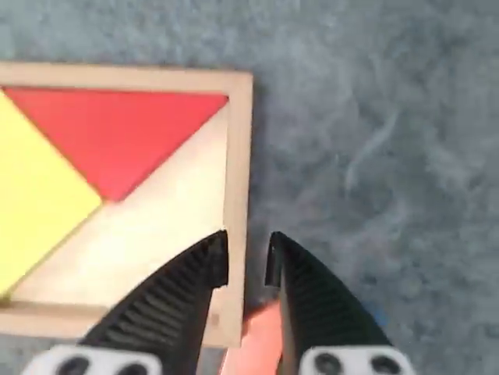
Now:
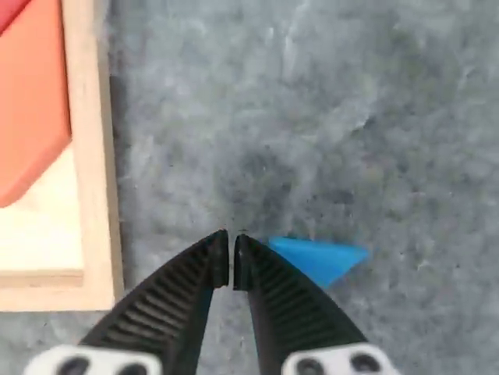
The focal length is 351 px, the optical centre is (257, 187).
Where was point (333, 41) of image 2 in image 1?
[379, 169]
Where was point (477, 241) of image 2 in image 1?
[465, 329]
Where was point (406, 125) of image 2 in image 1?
[423, 236]
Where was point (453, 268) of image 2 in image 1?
[444, 346]
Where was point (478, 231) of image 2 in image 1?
[466, 321]
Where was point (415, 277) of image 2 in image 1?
[416, 350]
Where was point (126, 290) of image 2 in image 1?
hidden
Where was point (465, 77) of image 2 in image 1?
[469, 208]
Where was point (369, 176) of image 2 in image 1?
[392, 269]
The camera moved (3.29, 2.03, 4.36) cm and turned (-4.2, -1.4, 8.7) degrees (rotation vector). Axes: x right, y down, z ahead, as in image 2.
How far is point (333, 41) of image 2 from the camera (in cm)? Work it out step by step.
Same point in image 1: (379, 169)
Lens distortion: small
Corrected for the turn = (379, 169) rotated by (4.2, 1.4, -8.7) degrees = (384, 124)
Disparity in y = 124 − 41 = 83 px
Pixels from centre = 124 − 187 = -63 px
Depth = (focal length × move down − pixels from centre × move ahead) / disparity = (351 × 2.03 − (-63) × 4.36) / 83 = (712.53 − (-274.68)) / 83 = 987.21 / 83 = 11.9 cm
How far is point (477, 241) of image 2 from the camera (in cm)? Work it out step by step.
Same point in image 1: (465, 329)
Lens distortion: small
Corrected for the turn = (465, 329) rotated by (4.2, 1.4, -8.7) degrees = (489, 269)
Disparity in y = 269 − 241 = 28 px
Pixels from centre = 269 − 187 = 82 px
Depth = (focal length × move down − pixels from centre × move ahead) / disparity = (351 × 2.03 − 82 × 4.36) / 28 = (712.53 − 357.52) / 28 = 355.01 / 28 = 12.7 cm
